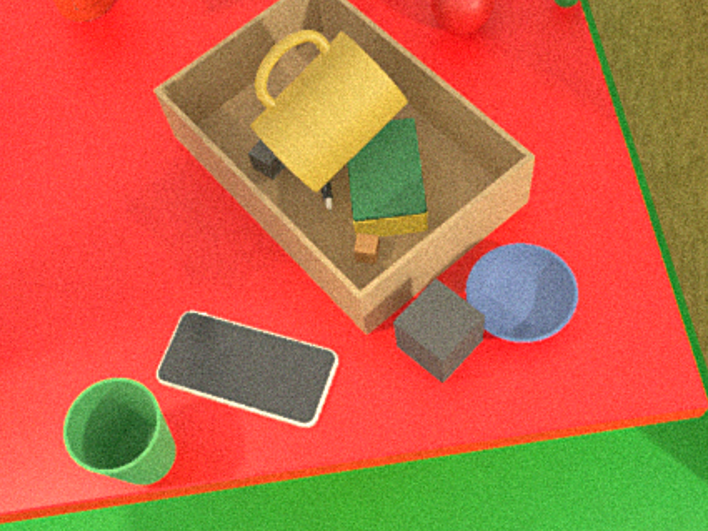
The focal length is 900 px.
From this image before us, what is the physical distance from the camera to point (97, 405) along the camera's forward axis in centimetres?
72.5

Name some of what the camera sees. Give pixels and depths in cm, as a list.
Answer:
- mug [325, 107]: 77.3 cm
- cube [438, 330]: 73.7 cm
- cup [119, 431]: 76.4 cm
- bowl [522, 292]: 80.1 cm

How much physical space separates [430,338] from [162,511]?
0.78 meters

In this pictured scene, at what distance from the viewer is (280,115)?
0.78 meters

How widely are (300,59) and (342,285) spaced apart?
1.013 feet

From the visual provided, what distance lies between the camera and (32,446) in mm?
780

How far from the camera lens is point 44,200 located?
2.957 ft

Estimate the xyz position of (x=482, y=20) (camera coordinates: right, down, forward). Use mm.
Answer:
(129, -245, 918)

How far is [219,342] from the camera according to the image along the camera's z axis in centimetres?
80.1

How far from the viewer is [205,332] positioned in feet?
2.65

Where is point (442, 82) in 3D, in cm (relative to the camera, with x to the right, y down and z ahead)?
(8.0, -16.6, 82.7)

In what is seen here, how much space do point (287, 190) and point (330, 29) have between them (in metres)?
0.19

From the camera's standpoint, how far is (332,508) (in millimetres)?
1328

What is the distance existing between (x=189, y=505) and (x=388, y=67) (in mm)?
778

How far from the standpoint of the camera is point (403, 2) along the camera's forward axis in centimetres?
97.5
